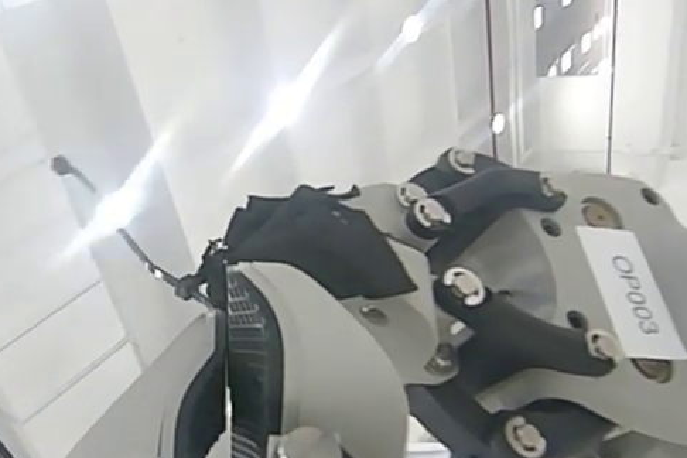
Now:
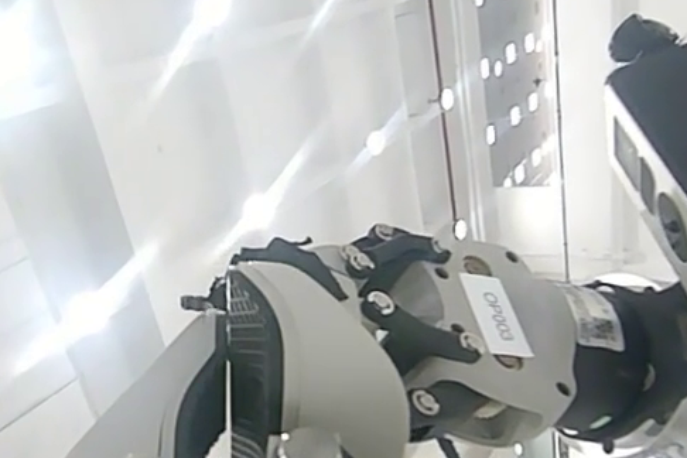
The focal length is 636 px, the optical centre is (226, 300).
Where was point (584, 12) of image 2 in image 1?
out of view
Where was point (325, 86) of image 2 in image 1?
out of view
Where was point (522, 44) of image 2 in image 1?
out of view
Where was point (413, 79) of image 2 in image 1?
out of view
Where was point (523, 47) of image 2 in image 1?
out of view
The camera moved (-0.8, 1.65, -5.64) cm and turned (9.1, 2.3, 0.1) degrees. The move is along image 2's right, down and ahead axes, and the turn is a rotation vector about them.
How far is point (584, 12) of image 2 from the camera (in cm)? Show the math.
Same point in image 1: out of view, so can't triangulate
Estimated depth ≈ 675.8 cm
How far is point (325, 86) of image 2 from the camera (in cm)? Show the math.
Same point in image 1: out of view, so can't triangulate
Estimated depth ≈ 673.7 cm
